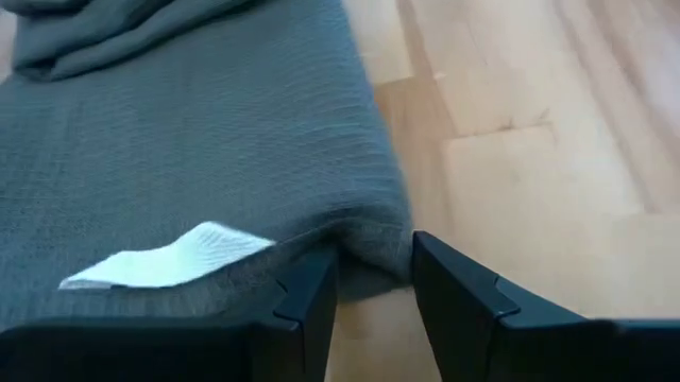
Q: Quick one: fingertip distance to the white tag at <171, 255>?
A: 6.5 cm
